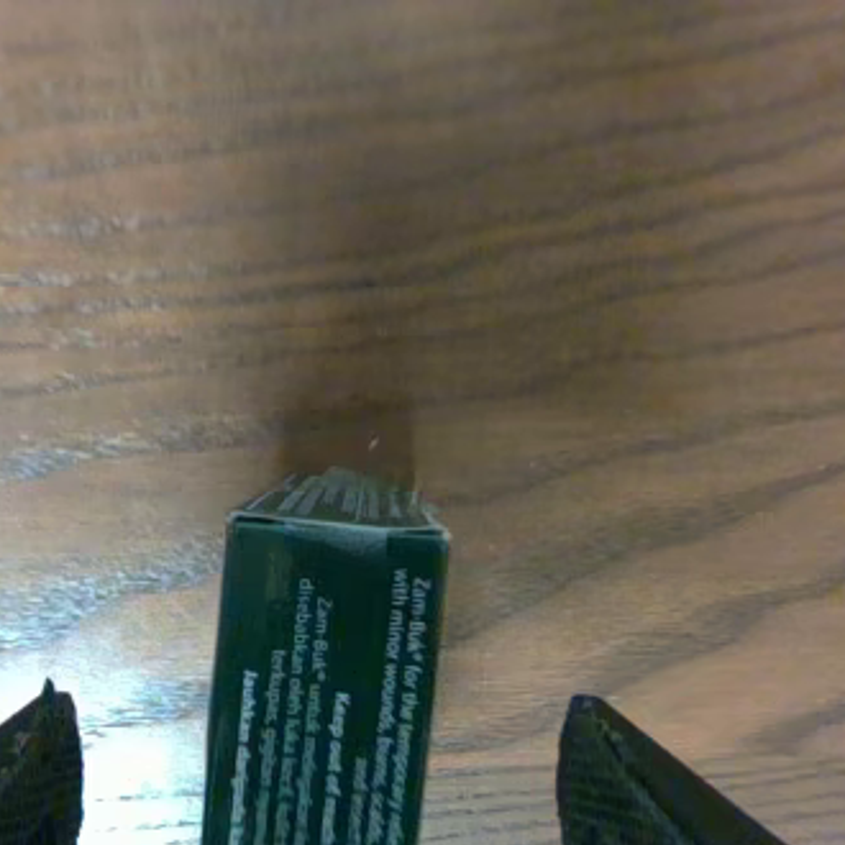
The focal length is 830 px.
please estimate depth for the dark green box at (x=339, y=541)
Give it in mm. 86
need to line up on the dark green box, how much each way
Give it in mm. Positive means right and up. [2, 28]
